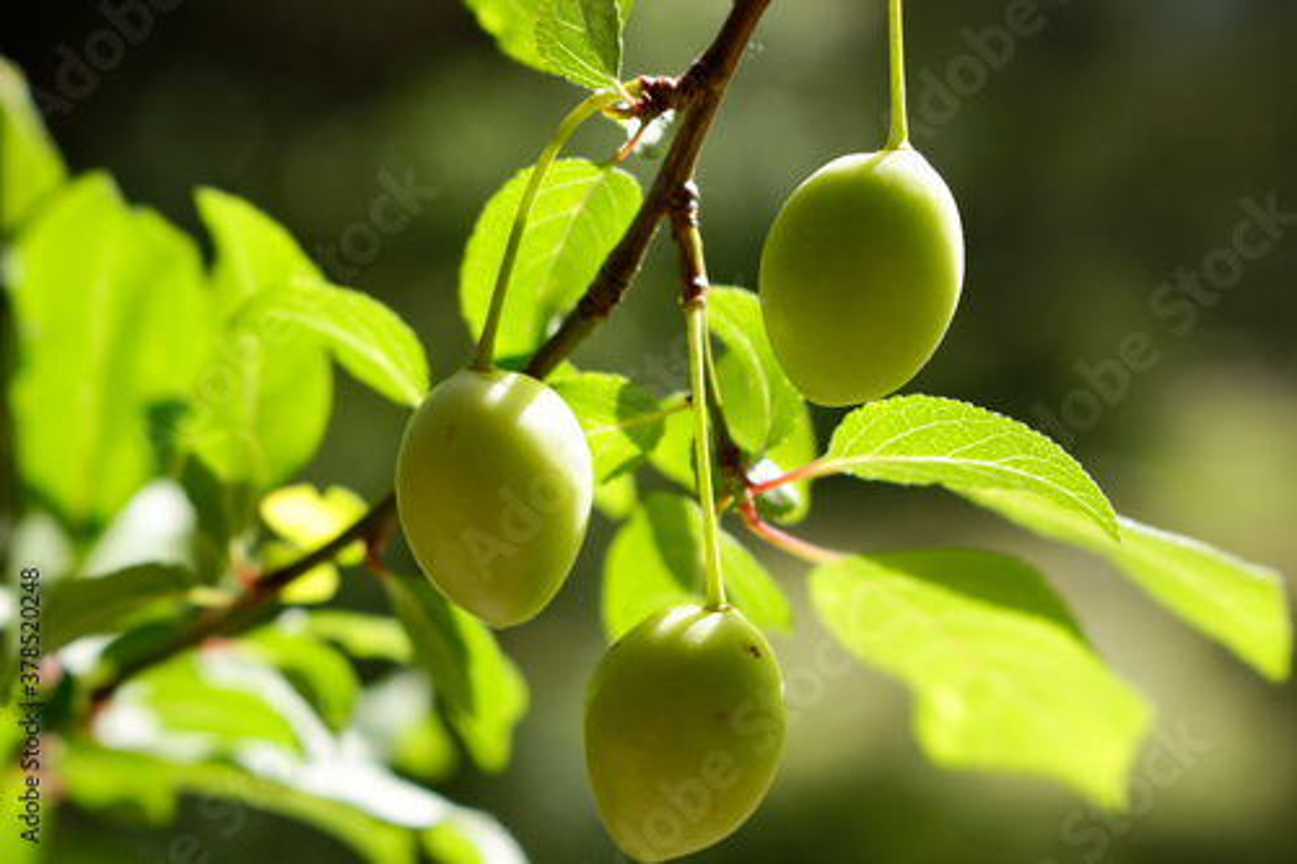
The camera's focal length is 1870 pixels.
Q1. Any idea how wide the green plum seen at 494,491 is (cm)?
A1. approx. 2.2cm

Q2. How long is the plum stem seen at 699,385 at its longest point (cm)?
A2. approx. 5.4cm

